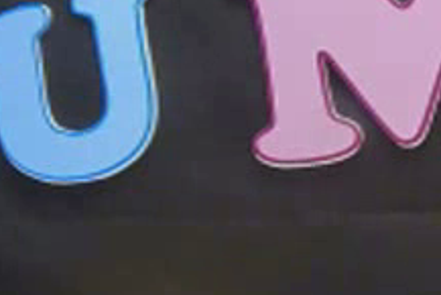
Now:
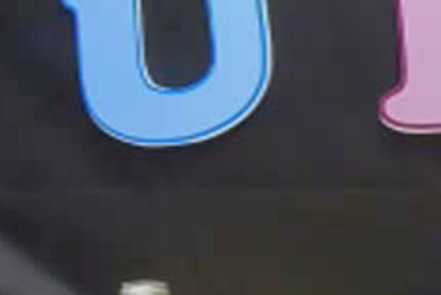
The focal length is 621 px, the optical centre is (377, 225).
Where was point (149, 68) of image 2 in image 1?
[52, 111]
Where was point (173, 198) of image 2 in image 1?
[85, 229]
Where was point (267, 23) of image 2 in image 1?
[150, 68]
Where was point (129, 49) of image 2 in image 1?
[33, 94]
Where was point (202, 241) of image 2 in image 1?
[115, 267]
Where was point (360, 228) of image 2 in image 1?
[247, 254]
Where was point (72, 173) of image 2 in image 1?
out of view
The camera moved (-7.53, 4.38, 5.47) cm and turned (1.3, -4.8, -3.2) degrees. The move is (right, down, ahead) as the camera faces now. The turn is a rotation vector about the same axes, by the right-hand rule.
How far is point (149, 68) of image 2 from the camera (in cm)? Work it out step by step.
Same point in image 1: (52, 111)
Lens distortion: too large to triangulate
Estimated depth ≈ 71.9 cm
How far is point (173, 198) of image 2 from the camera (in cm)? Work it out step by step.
Same point in image 1: (85, 229)
Lens distortion: too large to triangulate
Estimated depth ≈ 76.1 cm
